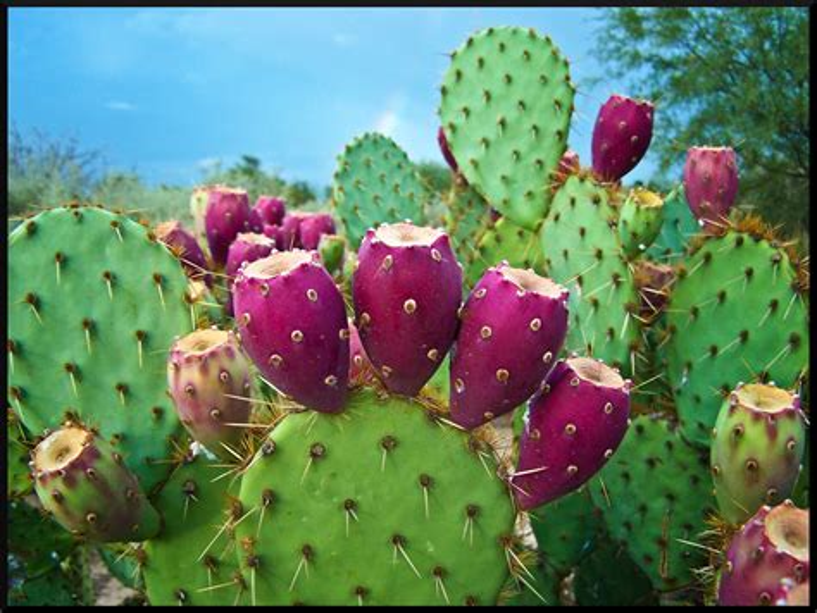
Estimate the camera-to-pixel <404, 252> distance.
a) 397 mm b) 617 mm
b
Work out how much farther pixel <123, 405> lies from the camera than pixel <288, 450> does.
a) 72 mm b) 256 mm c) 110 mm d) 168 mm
c
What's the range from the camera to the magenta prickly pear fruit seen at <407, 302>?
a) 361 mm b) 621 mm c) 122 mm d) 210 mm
b
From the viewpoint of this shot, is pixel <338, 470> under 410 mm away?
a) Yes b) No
b
